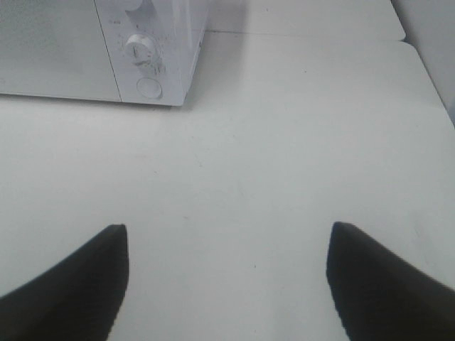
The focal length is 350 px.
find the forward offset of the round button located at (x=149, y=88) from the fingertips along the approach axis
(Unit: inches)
16.0 inches
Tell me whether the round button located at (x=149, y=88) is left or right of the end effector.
left
